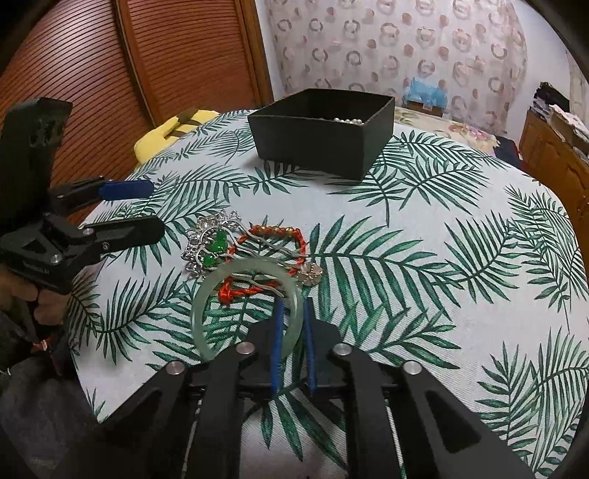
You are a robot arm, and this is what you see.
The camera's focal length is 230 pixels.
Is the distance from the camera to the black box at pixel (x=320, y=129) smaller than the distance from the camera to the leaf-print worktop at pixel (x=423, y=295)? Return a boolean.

False

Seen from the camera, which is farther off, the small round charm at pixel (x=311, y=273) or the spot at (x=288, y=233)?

The spot at (x=288, y=233).

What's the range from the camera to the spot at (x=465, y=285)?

0.120 m.

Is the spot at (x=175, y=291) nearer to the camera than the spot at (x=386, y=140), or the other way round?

The spot at (x=175, y=291).

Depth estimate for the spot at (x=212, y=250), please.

0.163 m.

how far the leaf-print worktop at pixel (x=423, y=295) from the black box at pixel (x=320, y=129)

0.155 m.

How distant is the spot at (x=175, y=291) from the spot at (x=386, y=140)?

0.268 m.

